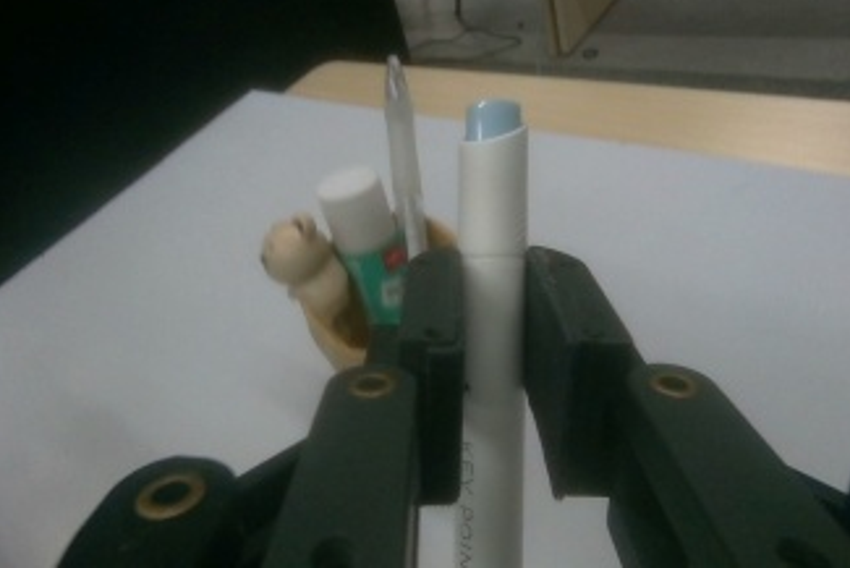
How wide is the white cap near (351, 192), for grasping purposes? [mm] 23 millimetres
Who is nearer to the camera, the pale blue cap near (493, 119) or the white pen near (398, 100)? the pale blue cap
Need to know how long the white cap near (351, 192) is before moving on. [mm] 33 millimetres
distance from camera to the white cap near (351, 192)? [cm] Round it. 21 centimetres
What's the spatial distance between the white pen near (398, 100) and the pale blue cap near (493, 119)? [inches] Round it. 6 inches
